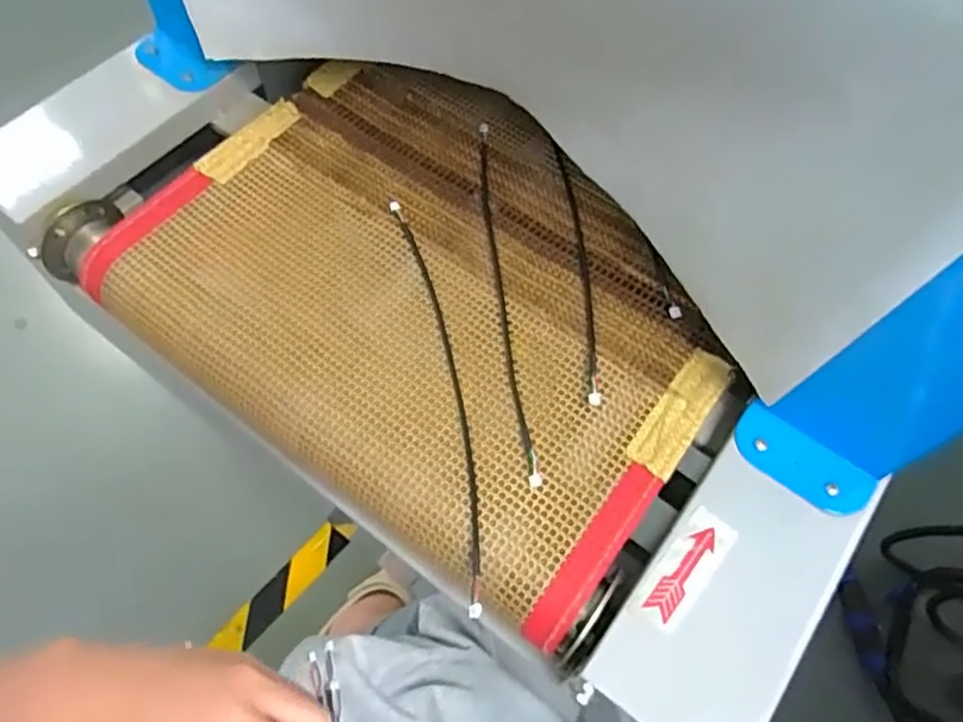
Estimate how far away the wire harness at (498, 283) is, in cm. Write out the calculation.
Endpoints: (480, 124), (537, 489)
Real size ≈ 24.6 cm
Size in pixels = √((537 − 480)² + (489 − 124)²) = 369 px
Focal length ≈ 700 px
Depth = focal length × real size ÷ size in pixels = 700 × 24.6 ÷ 369 = 46.7 cm
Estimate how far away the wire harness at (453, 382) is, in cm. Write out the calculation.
Endpoints: (398, 200), (479, 616)
Real size ≈ 26.0 cm
Size in pixels = √((479 − 398)² + (616 − 200)²) = 424 px
Depth = focal length × real size ÷ size in pixels = 700 × 26.0 ÷ 424 = 42.9 cm
